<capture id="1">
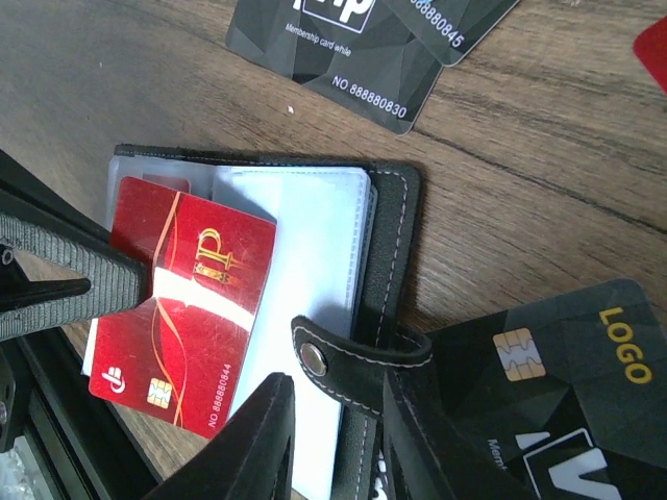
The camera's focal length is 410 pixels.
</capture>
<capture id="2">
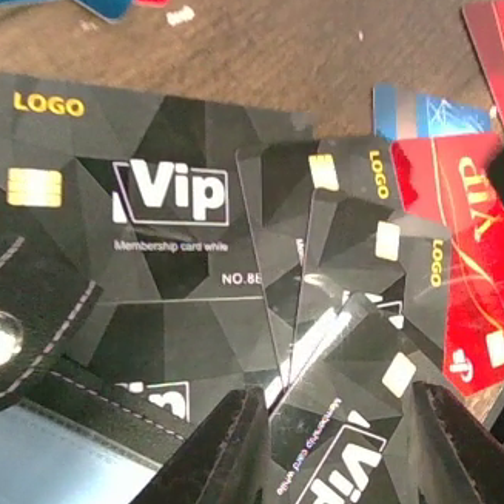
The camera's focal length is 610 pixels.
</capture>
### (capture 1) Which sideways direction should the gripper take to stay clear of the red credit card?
right

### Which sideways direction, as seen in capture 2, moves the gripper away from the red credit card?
left

